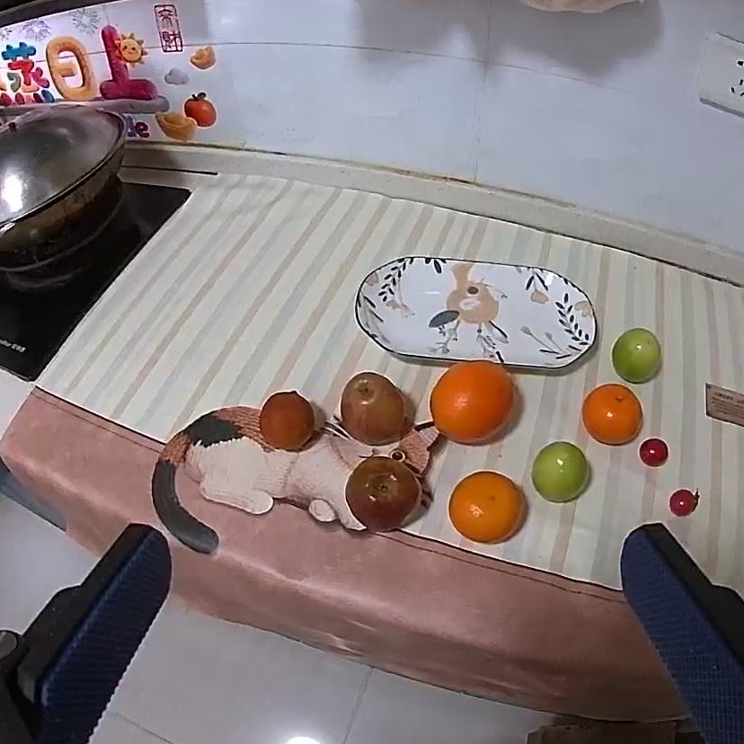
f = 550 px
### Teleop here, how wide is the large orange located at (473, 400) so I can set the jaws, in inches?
~3.1 inches

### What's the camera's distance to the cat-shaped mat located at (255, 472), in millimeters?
~526 millimeters

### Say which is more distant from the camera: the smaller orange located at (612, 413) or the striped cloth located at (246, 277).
the striped cloth

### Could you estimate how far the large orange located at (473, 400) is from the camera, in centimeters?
~50.5 centimeters

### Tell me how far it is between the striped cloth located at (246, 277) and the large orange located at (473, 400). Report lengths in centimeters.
~36.0 centimeters

